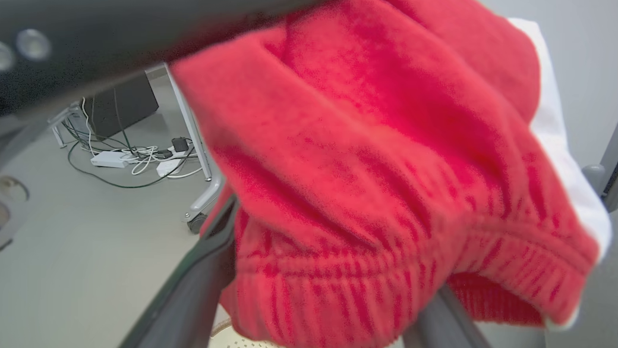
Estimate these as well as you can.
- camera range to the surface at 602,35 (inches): 17.2
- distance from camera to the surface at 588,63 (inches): 18.2
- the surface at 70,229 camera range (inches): 38.7
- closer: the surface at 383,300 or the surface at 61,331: surface at 383,300
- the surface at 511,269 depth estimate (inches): 2.6
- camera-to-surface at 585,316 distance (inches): 12.1
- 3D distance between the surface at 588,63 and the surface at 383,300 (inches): 25.1
